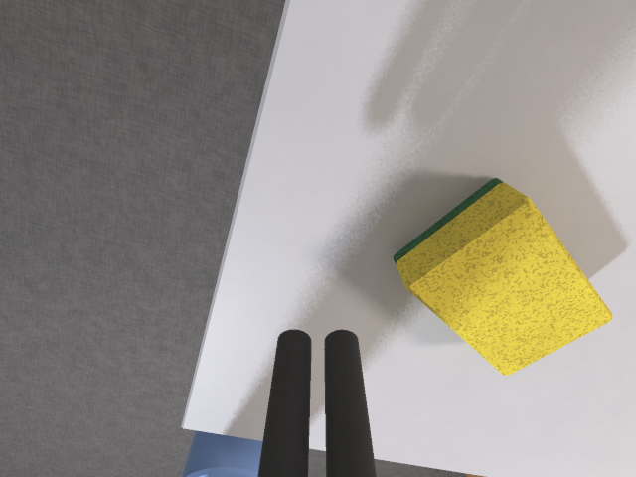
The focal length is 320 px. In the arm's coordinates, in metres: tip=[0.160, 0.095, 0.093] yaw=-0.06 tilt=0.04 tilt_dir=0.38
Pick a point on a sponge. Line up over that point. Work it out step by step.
Sponge: at (502, 279)
Spot straight below the gripper: (314, 252)
Offset right in the image ≈ 0.096 m
Offset up in the image ≈ 0.001 m
Image right, in the arm's axes = (cos(yaw), sin(yaw)) = (cos(-0.06), sin(-0.06)) = (0.998, -0.060)
Image up, in the arm's axes = (-sin(yaw), cos(yaw)) = (0.060, 0.998)
Move = offset right * image right + offset up * image up = 0.096 * (0.998, -0.060) + 0.001 * (0.060, 0.998) = (0.096, -0.005) m
Goal = tip + move = (0.160, 0.095) + (0.096, -0.005) = (0.256, 0.090) m
Length of the move = sqrt(0.096^2 + (-0.005)^2) = 0.096 m
Lined up to begin with (within 0.02 m)? 0.096 >= 0.02, so no
